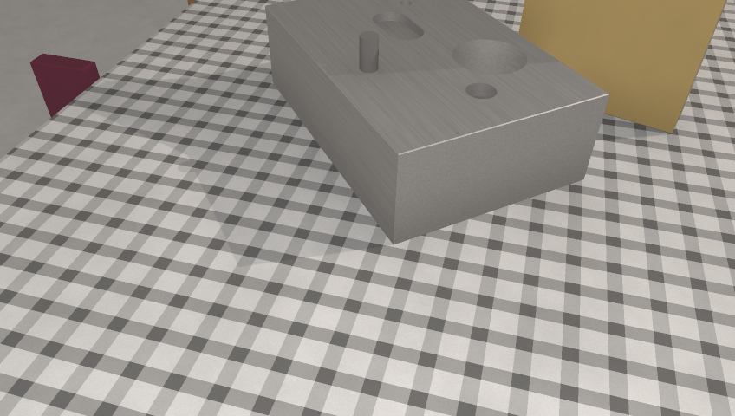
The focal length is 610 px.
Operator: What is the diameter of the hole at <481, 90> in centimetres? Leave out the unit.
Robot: 1.7
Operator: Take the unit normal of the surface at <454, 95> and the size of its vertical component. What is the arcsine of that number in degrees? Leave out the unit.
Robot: 90
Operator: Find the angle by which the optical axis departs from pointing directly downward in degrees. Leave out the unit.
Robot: 49
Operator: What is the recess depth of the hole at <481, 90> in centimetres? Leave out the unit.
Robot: 0.8
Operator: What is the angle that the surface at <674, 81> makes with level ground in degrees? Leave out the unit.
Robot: 90
